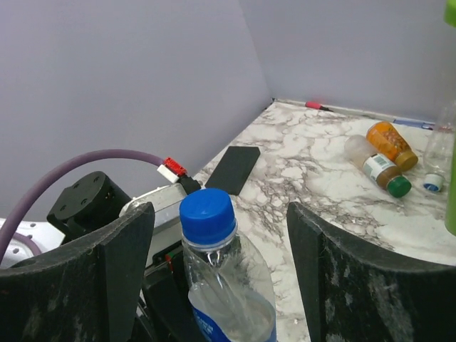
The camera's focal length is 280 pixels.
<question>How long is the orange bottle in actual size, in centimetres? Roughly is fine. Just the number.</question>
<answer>12</answer>
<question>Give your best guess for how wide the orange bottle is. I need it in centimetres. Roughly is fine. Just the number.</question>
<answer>5</answer>
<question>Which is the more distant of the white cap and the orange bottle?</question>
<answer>orange bottle</answer>
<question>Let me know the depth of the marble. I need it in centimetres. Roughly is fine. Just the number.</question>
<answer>71</answer>
